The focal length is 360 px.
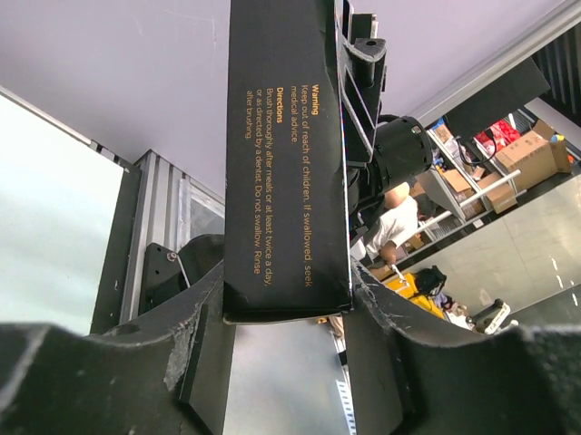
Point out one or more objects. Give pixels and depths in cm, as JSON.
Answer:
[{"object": "lettered carton", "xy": [286, 163], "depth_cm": 11.8}]

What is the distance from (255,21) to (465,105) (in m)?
0.754

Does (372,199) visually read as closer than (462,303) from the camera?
Yes

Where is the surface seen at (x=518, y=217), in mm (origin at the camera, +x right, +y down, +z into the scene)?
(2465, -36, 3849)

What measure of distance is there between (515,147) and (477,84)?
11.961 ft

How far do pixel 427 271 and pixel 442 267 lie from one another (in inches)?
12.15

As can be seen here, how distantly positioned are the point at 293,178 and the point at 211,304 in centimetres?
4.8

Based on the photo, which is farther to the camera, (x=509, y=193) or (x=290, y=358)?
(x=509, y=193)

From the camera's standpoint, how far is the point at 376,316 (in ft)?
0.277

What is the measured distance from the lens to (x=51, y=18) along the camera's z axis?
0.462 meters

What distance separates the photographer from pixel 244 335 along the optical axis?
0.569m

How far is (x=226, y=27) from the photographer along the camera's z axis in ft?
1.690

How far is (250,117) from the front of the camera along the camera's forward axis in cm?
12.4

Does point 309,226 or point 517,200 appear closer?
point 309,226

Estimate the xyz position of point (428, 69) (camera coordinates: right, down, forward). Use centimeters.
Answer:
(24.2, -27.1, 63.0)

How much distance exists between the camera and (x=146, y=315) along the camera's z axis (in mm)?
87

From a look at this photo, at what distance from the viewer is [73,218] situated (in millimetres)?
430

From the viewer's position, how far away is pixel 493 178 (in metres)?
3.814
